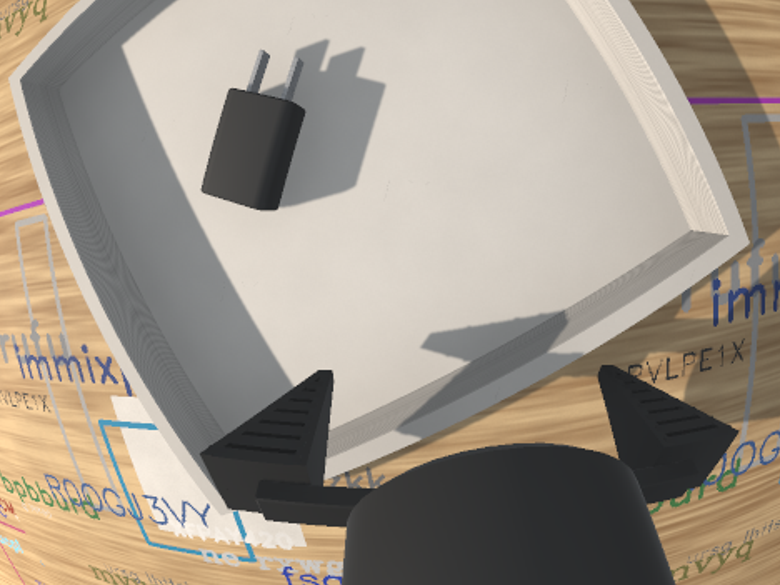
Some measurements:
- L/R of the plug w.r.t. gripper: left
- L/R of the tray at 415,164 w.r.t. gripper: left
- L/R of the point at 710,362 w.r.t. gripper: right
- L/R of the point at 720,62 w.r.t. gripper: right
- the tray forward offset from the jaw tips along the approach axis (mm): 40
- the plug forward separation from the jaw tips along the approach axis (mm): 30
